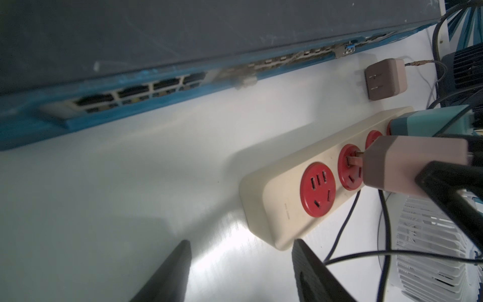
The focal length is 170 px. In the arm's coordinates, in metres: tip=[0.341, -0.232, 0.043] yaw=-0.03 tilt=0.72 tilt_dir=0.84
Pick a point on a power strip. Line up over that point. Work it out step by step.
Power strip: at (290, 194)
Where the gripper would land: (222, 229)
Gap right in the picture ≈ 0.036 m
Gap up in the picture ≈ 0.024 m
Picture right, in the arm's axes = (cos(yaw), sin(yaw)) = (cos(-0.03), sin(-0.03)) = (1.000, -0.030)
Picture up, in the arm's axes = (-sin(yaw), cos(yaw)) = (0.030, 1.000)
Move = gap right · picture right + gap up · picture up = 0.036 · (1.000, -0.030) + 0.024 · (0.030, 1.000) = (0.037, 0.023) m
Goal = tip + move = (0.341, -0.232) + (0.037, 0.023) = (0.378, -0.209) m
Distance to move = √(0.037² + 0.023²) = 0.044 m
Lined up already (within 0.02 m)? 0.044 ≥ 0.02, so no
